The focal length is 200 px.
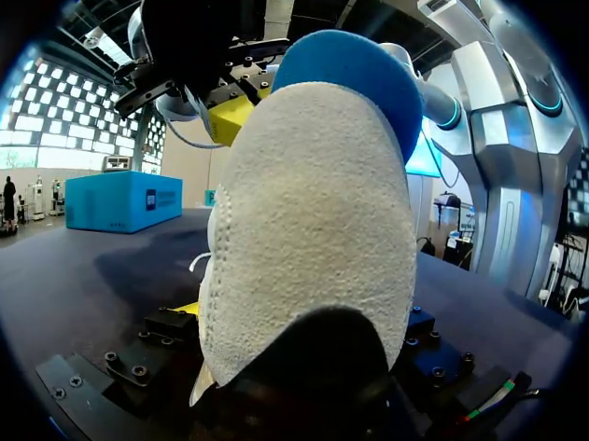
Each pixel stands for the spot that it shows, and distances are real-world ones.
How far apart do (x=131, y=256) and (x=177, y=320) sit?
0.772 ft

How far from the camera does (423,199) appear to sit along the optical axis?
2.398m

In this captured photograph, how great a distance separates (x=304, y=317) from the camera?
5.0 cm

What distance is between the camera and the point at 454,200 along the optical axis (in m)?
2.101

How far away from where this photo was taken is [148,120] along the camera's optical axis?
4327 mm

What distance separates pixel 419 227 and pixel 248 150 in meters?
2.965

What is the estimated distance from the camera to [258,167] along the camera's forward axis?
0.200 feet

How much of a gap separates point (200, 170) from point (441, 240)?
130.83 inches

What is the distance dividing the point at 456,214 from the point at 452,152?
7.845 feet

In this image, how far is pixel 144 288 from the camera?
14.7 cm

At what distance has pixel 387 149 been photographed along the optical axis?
0.064 metres

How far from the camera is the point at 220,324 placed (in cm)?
5.3

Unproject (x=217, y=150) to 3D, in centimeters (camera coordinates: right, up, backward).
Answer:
(-97.3, 89.9, -227.8)

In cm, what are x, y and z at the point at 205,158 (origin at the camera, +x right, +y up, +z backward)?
(-113.9, 81.2, -227.6)

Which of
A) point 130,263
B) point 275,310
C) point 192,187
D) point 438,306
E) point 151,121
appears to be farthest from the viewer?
point 151,121

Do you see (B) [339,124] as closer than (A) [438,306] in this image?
Yes

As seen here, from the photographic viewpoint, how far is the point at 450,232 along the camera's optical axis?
6.523ft

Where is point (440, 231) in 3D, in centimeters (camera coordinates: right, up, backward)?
(200.3, -14.2, -217.4)

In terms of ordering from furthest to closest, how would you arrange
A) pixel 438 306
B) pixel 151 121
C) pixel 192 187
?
1. pixel 151 121
2. pixel 192 187
3. pixel 438 306

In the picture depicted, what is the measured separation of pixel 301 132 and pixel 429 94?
0.568m

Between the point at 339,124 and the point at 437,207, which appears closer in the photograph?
the point at 339,124

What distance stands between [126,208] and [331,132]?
1.514ft

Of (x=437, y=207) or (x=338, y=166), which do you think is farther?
(x=437, y=207)
